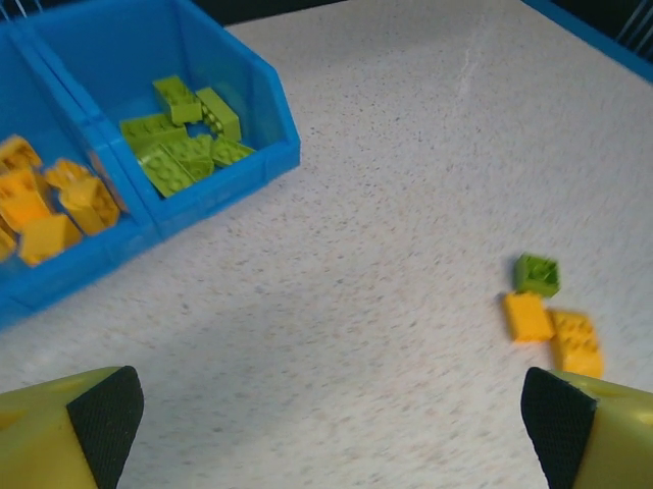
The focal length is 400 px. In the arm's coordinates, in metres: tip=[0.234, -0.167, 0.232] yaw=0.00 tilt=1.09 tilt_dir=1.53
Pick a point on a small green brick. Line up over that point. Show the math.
Small green brick: pixel (536, 272)
Going straight down, the gripper lands at: (305, 475)
Offset right in the image ≈ 0.204 m
Offset up in the image ≈ 0.164 m
Image right, in the arm's axes = (cos(yaw), sin(yaw)) = (cos(0.00), sin(0.00)) = (1.000, 0.000)
Image up, in the arm's axes = (-sin(yaw), cos(yaw)) = (0.000, 1.000)
Move = offset right · image right + offset up · image up = 0.204 · (1.000, 0.000) + 0.164 · (0.000, 1.000) = (0.204, 0.164) m
Goal = tip + move = (0.234, -0.167) + (0.204, 0.164) = (0.438, -0.003) m
Length of the move = √(0.204² + 0.164²) = 0.262 m
Already lined up (within 0.02 m)? 0.262 ≥ 0.02, so no
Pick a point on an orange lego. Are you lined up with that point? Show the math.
Orange lego: pixel (574, 345)
Going straight down, the gripper lands at: (305, 475)
Offset right in the image ≈ 0.213 m
Offset up in the image ≈ 0.093 m
Image right, in the arm's axes = (cos(yaw), sin(yaw)) = (cos(0.00), sin(0.00)) = (1.000, 0.000)
Image up, in the arm's axes = (-sin(yaw), cos(yaw)) = (0.000, 1.000)
Move = offset right · image right + offset up · image up = 0.213 · (1.000, 0.000) + 0.093 · (0.000, 1.000) = (0.213, 0.093) m
Goal = tip + move = (0.234, -0.167) + (0.213, 0.093) = (0.447, -0.074) m
Length of the move = √(0.213² + 0.093²) = 0.232 m
Lined up (within 0.02 m)? 0.232 ≥ 0.02, so no
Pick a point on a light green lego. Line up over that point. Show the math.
Light green lego: pixel (178, 101)
Going straight down, the gripper lands at: (305, 475)
Offset right in the image ≈ -0.156 m
Offset up in the image ≈ 0.347 m
Image right, in the arm's axes = (cos(yaw), sin(yaw)) = (cos(0.00), sin(0.00)) = (1.000, 0.000)
Image up, in the arm's axes = (-sin(yaw), cos(yaw)) = (0.000, 1.000)
Move = offset right · image right + offset up · image up = -0.156 · (1.000, 0.000) + 0.347 · (0.000, 1.000) = (-0.156, 0.347) m
Goal = tip + move = (0.234, -0.167) + (-0.156, 0.347) = (0.078, 0.180) m
Length of the move = √((-0.156)² + 0.347²) = 0.380 m
Already lined up (within 0.02 m)? 0.380 ≥ 0.02, so no
